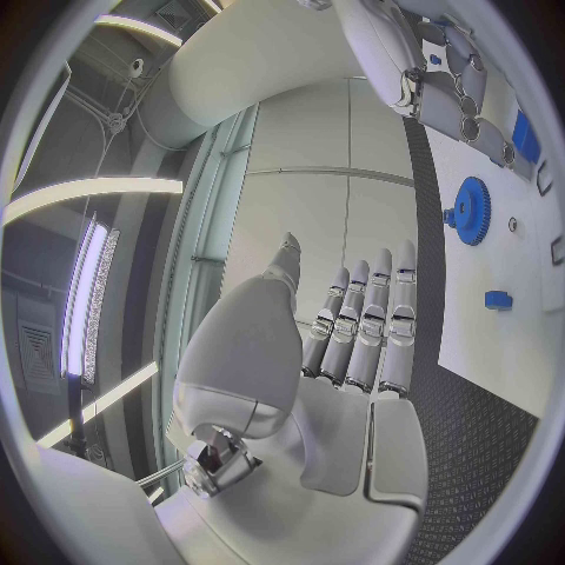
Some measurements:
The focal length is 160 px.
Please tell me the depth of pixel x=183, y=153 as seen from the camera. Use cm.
roughly 175.4 cm

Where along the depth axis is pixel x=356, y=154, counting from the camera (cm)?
roughly 100.9 cm

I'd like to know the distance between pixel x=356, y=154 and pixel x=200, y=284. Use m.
roughly 2.013 m

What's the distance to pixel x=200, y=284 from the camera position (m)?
roughly 1.862 m

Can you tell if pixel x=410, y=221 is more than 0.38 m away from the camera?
yep

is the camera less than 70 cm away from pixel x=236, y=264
nope

